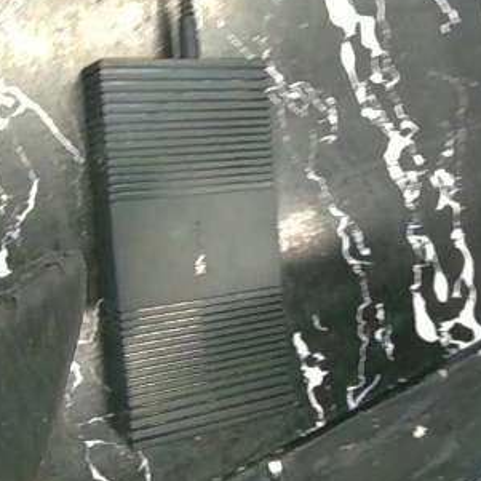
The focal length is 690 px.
Q: the black power adapter block at pixel (197, 350) how wide
Answer in m.
A: 0.066 m
Q: Please tell me how long the black power adapter block at pixel (197, 350) is. Answer in m.
A: 0.136 m
Q: How far is the black power adapter block at pixel (197, 350) from me, looking through this camera? Answer in m.
A: 0.256 m
